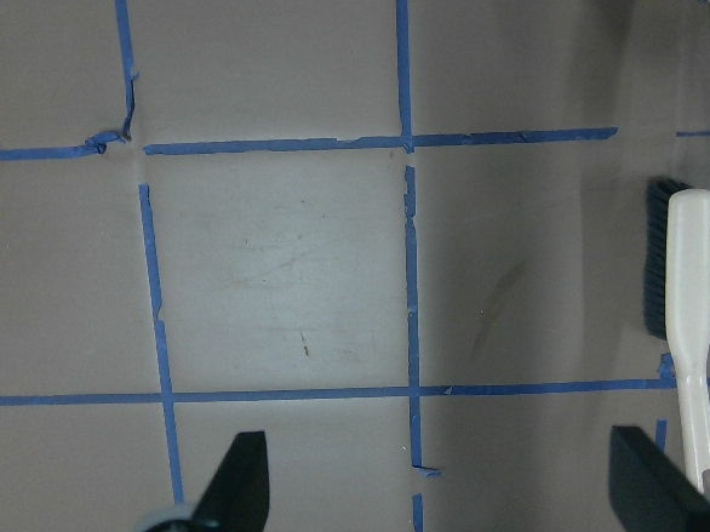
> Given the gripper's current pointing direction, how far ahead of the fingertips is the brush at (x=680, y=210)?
30.0 centimeters
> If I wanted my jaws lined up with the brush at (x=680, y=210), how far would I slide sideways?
Right by 21.8 centimeters
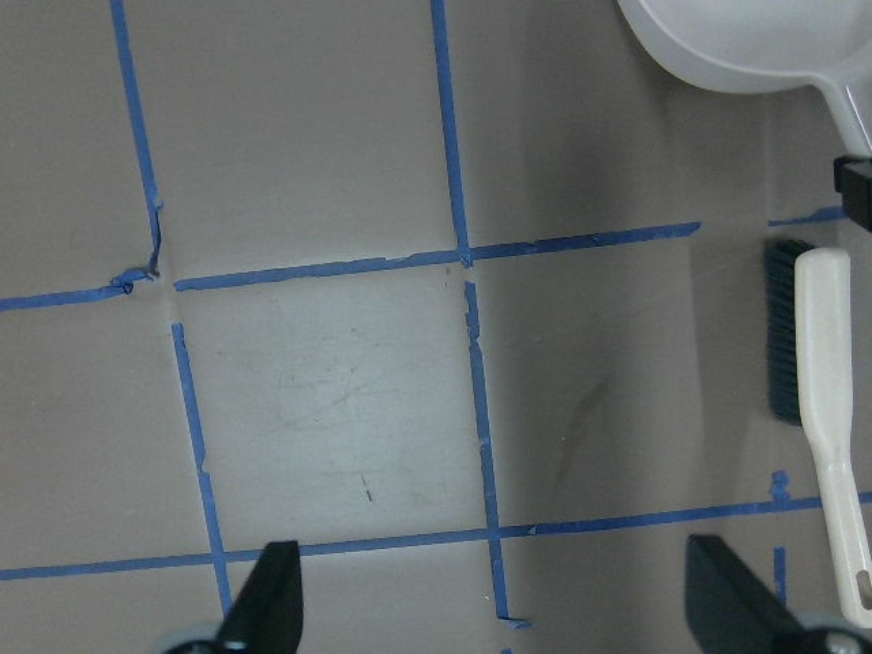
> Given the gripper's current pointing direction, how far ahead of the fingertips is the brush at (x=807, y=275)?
29.3 centimeters
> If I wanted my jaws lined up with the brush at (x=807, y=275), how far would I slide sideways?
Right by 24.3 centimeters
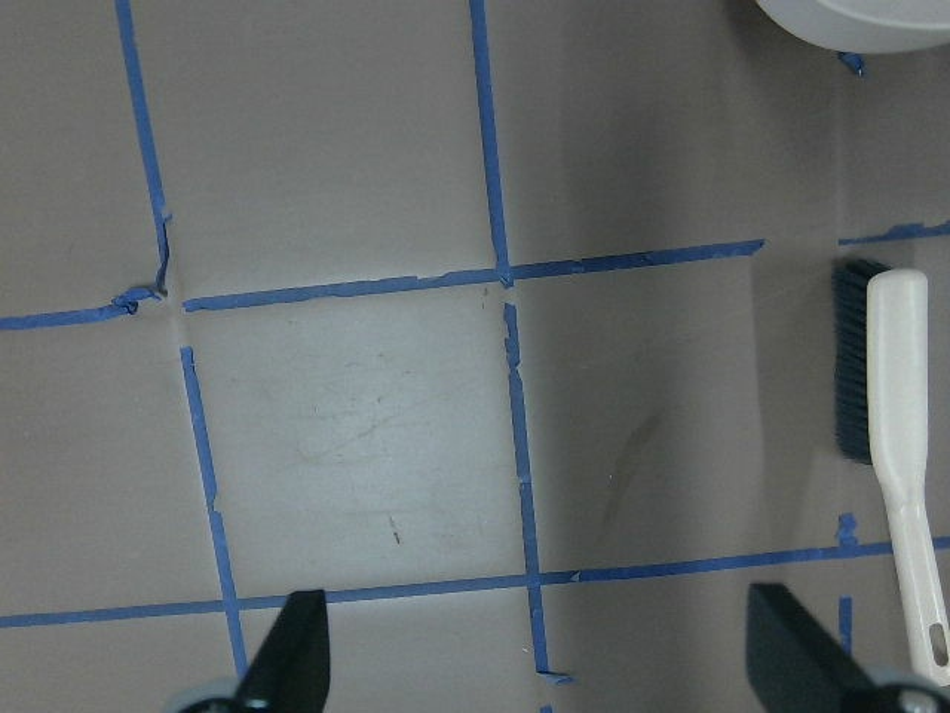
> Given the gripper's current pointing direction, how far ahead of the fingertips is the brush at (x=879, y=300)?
29.1 centimeters
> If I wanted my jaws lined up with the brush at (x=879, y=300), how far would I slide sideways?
Right by 24.2 centimeters
